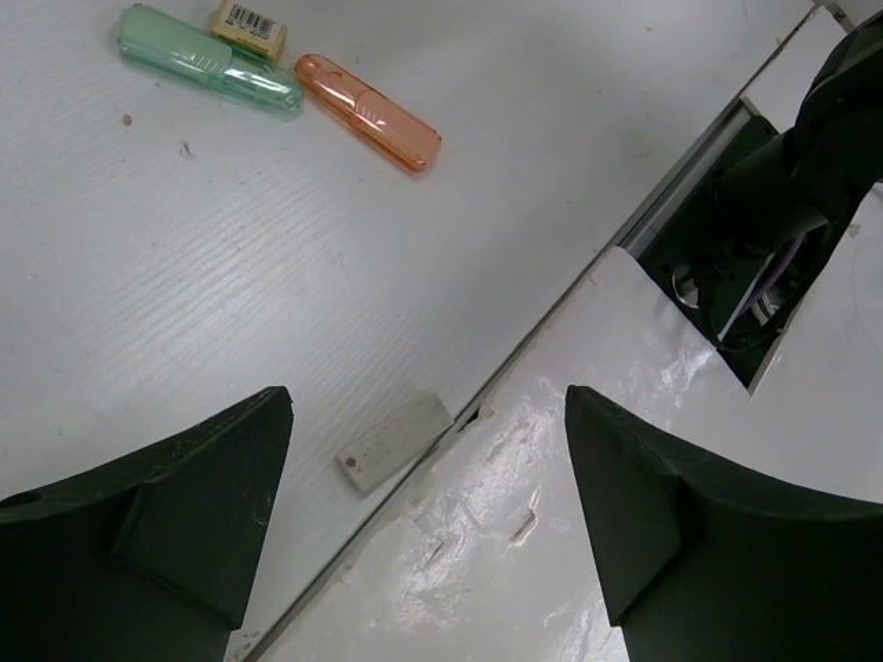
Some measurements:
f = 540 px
Judging by the photo, are the gripper fingertips left of the green highlighter located at [152, 37] or right of it? -> Right
Across the image, toward the green highlighter located at [152, 37], which way does the orange highlighter located at [378, 117] need to go? Left or right? -> Left
